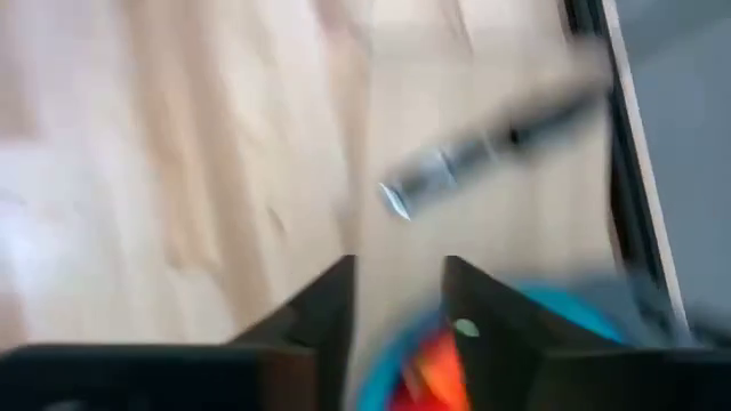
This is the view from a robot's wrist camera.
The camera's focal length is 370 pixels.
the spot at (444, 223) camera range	28.6 cm
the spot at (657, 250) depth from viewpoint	31.9 cm
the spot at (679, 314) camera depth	21.0 cm
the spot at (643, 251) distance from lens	31.3 cm
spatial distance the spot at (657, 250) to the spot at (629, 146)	9.3 cm
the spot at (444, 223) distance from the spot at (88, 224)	31.0 cm
